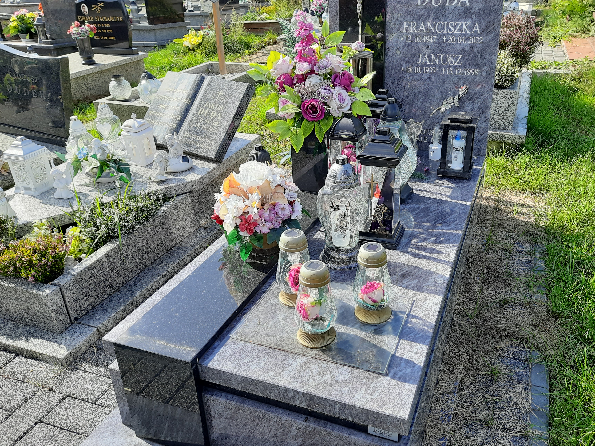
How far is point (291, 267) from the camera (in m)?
1.458
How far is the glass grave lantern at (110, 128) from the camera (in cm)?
280.9
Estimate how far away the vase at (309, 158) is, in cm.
205.9
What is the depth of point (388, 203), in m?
1.551
